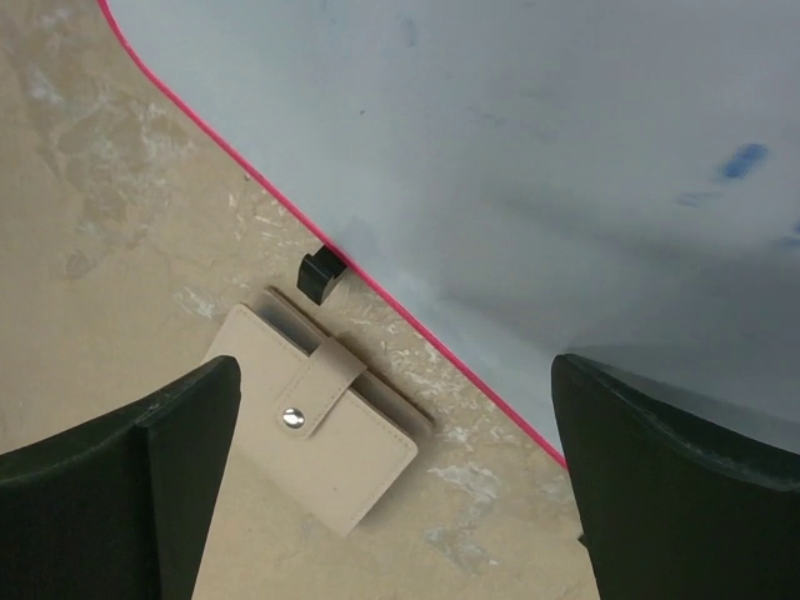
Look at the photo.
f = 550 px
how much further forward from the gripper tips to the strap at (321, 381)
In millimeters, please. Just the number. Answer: 41
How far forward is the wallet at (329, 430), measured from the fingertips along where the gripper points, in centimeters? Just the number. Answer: 2.8
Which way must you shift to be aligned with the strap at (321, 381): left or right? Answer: left
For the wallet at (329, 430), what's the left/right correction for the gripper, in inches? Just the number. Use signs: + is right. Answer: -1.2
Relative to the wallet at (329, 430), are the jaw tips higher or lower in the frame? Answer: higher
